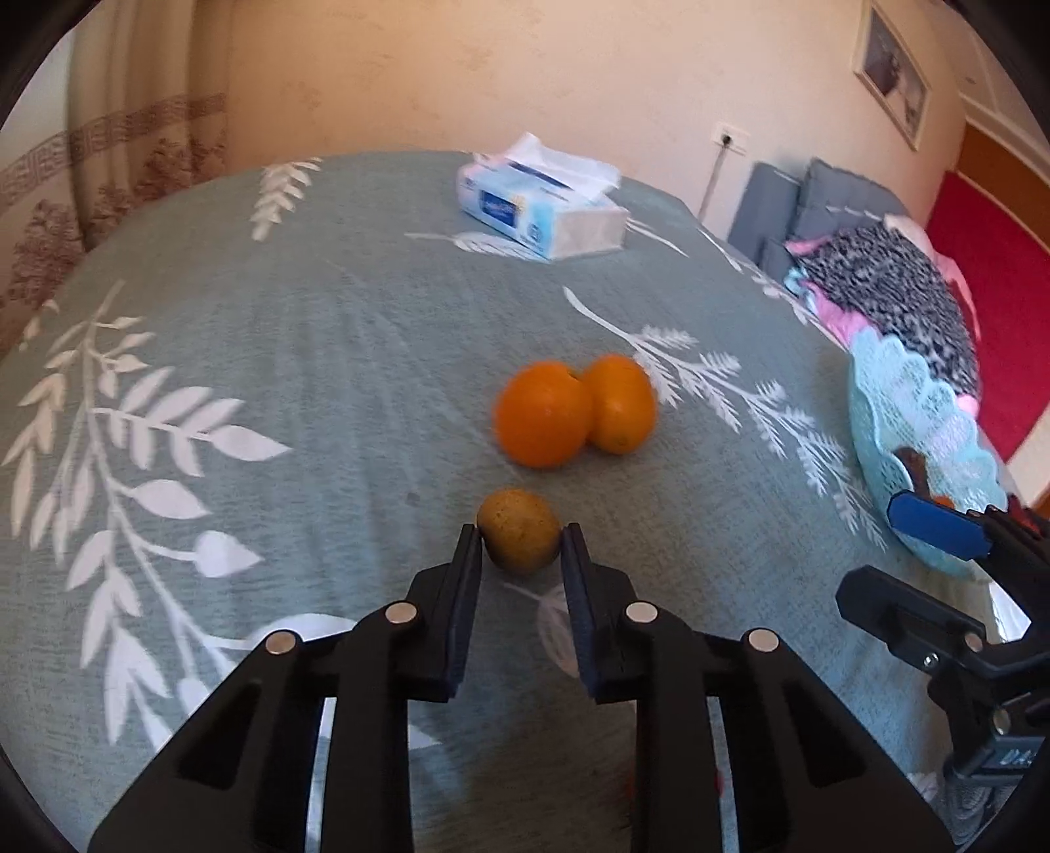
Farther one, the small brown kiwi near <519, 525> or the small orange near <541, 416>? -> the small orange
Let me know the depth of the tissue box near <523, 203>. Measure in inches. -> 10.5 in
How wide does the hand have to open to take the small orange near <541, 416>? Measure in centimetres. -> 3.9 cm
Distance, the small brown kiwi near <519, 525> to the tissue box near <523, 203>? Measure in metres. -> 0.248 m
